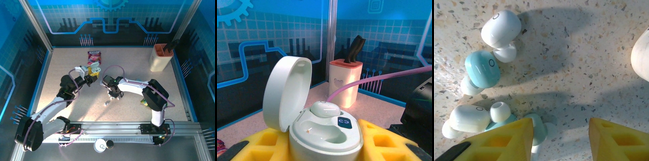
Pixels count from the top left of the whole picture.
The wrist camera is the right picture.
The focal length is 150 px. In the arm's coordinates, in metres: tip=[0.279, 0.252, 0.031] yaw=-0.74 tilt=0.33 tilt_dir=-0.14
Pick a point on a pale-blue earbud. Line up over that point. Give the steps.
Pale-blue earbud: pixel (537, 129)
Spot straight below the gripper: (553, 109)
Error right in the picture: about -0.013 m
Error up in the picture: about -0.008 m
Picture right, in the arm's axes = (cos(yaw), sin(yaw)) = (cos(-0.74), sin(-0.74)) = (0.738, -0.674)
Picture up, in the arm's axes = (-sin(yaw), cos(yaw)) = (0.674, 0.738)
Move = error right * picture right + error up * picture up = -0.013 * (0.738, -0.674) + (-0.008) * (0.674, 0.738) = (-0.015, 0.003) m
Target = tip + move = (0.279, 0.252) + (-0.015, 0.003) = (0.264, 0.255) m
Distance to move = sqrt((-0.015)^2 + 0.003^2) = 0.015 m
Lined up already (within 0.02 m)? 0.015 < 0.02, so yes
